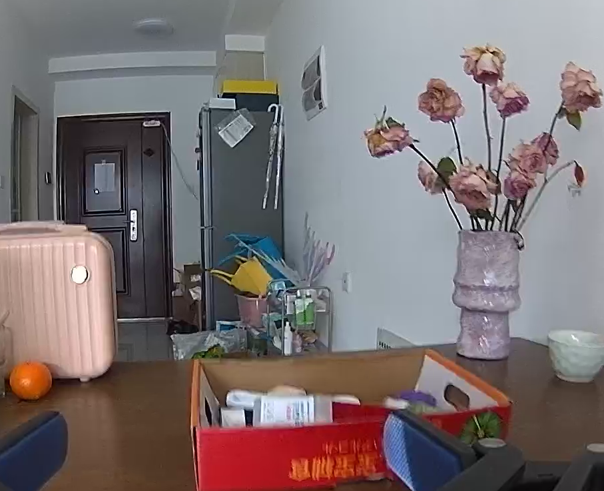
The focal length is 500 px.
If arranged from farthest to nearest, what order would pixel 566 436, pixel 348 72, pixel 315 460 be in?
pixel 348 72 → pixel 566 436 → pixel 315 460

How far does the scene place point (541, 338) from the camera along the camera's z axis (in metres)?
0.996

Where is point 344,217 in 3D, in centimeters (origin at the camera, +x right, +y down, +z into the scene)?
(19.8, -13.0, 230.0)

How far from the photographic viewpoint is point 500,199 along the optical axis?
2.771 ft

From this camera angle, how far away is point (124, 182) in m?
4.722

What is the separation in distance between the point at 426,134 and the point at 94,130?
13.242 feet

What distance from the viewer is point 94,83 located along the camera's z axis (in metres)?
4.555

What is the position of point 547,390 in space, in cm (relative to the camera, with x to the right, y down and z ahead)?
(38.8, 21.1, 68.4)

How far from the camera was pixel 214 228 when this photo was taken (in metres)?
3.278

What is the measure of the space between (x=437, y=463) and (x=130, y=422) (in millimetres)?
543

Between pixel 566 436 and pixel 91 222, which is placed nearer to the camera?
pixel 566 436

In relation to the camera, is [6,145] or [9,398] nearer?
[9,398]

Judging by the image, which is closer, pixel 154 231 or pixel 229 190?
pixel 229 190

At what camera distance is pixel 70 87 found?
14.737ft

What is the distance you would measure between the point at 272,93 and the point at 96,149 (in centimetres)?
219.9

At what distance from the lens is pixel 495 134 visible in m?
1.152

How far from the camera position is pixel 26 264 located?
659 millimetres

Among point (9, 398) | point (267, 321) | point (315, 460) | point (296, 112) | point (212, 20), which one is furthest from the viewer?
point (212, 20)

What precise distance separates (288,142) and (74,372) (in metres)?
2.661

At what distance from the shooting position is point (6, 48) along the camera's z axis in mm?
2872

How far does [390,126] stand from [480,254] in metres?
0.298

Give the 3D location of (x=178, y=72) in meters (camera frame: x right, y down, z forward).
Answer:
(-1.193, -1.766, 4.697)

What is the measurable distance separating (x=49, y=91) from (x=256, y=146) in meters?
2.480
